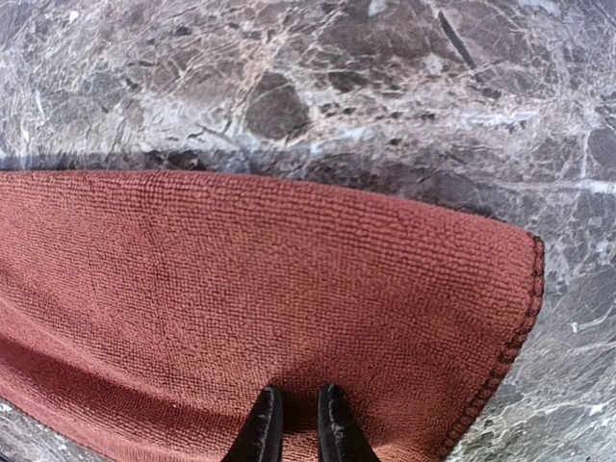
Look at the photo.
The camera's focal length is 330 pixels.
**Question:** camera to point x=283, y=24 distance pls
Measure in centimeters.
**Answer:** 7.1 centimeters, roughly.

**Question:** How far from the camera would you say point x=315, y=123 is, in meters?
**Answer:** Looks like 0.076 meters.

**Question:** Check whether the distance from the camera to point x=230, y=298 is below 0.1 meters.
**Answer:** yes

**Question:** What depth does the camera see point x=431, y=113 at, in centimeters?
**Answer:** The depth is 7.2 centimeters.

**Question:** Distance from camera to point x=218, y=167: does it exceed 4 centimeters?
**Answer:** yes

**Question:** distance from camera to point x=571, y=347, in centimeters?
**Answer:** Approximately 8.2 centimeters.

